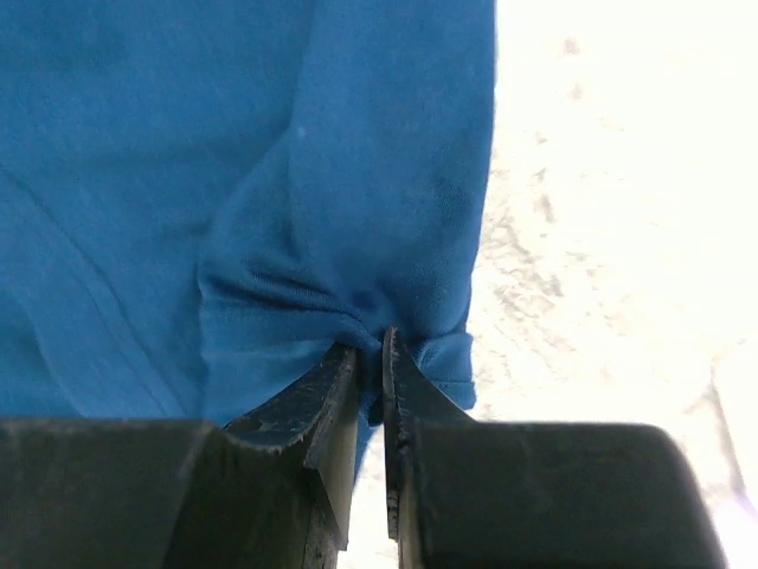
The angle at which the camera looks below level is 58°.
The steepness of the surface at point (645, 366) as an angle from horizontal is 0°.
